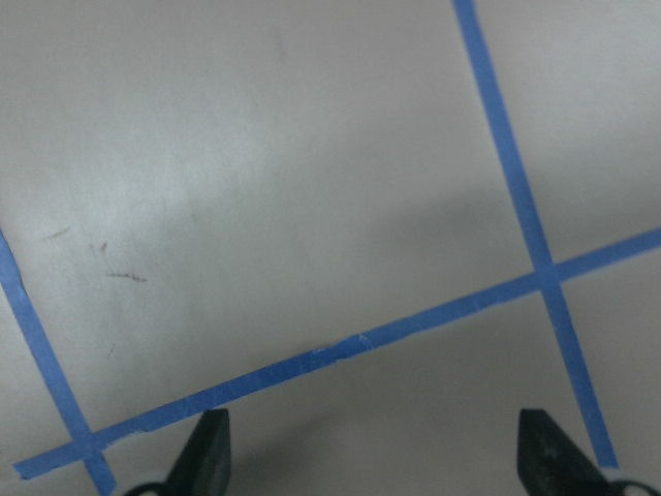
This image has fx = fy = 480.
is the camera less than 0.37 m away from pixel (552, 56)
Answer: Yes
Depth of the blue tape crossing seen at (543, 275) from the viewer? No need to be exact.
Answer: 0.23 m
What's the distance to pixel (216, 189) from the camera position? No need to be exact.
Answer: 0.22 m
